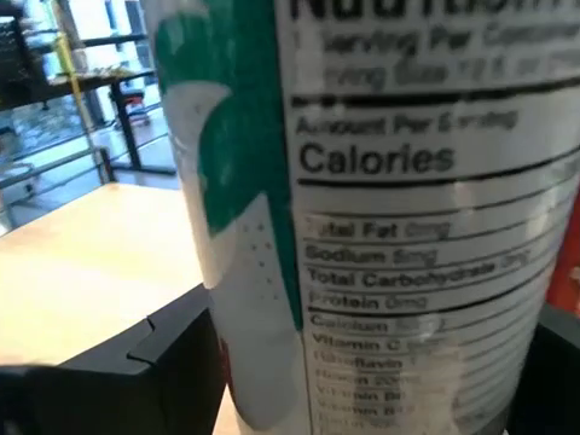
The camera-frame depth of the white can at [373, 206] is 4.6 centimetres.
